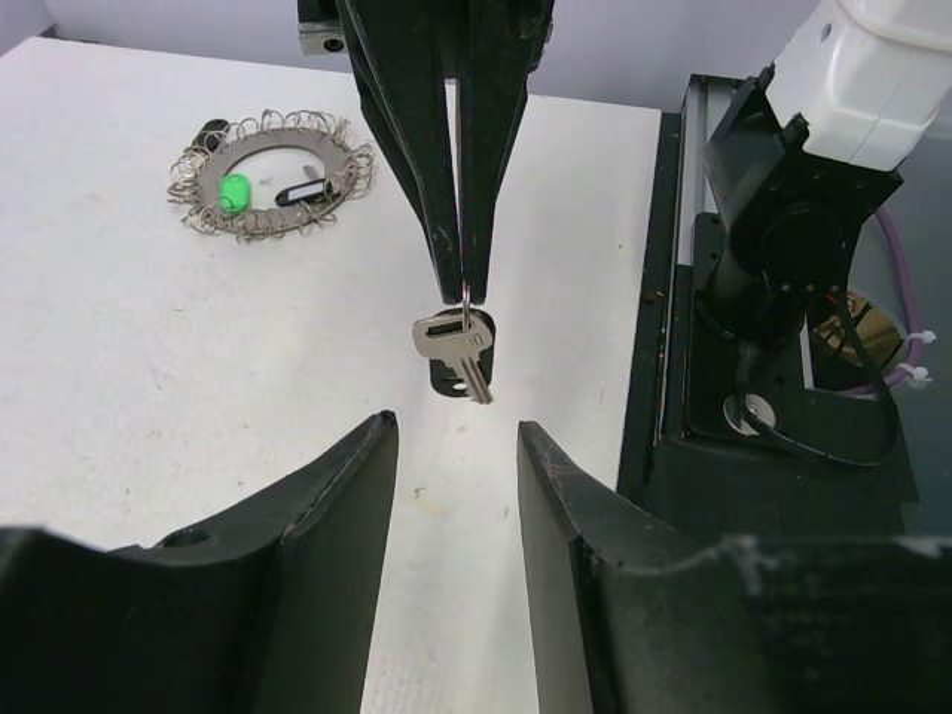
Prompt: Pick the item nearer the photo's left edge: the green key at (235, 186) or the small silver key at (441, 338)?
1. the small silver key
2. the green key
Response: 2. the green key

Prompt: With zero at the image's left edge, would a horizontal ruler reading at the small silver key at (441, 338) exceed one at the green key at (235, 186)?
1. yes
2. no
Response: 1. yes

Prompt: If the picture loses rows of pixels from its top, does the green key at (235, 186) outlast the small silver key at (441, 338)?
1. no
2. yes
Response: 1. no

